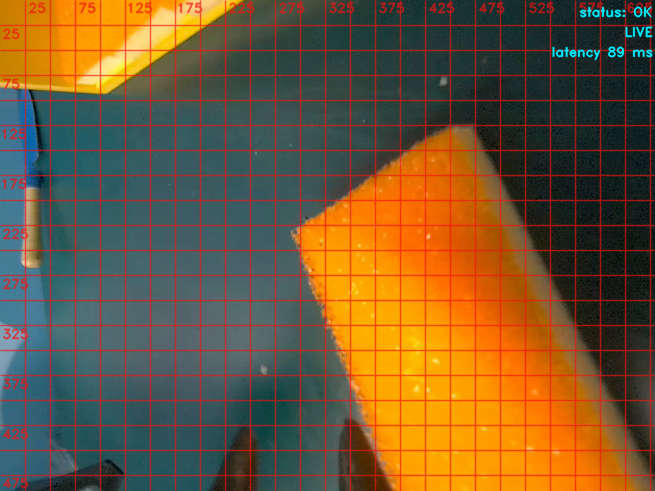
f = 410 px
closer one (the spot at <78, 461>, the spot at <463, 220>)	spot at <463, 220>
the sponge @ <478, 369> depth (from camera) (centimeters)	12
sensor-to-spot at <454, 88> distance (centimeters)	13
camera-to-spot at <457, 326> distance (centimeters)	12
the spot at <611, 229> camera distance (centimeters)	11
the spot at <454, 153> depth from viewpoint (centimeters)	11
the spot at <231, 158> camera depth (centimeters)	21
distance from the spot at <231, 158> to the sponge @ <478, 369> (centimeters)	15
